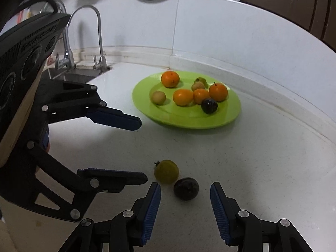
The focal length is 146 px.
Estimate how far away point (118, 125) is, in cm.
13.9
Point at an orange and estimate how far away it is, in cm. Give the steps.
Position in the image: (182, 97)
Edges: (172, 97), (193, 97)
Apparent span = 193 - 172 = 21 px
Actual span ≈ 3.7 cm
Distance from the camera = focal length · actual span / apparent span = 146 · 3.7 / 21 = 25.7 cm
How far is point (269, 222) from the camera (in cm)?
6.9
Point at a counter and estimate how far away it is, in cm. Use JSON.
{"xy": [266, 161], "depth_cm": 21.2}
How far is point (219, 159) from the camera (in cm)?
20.4
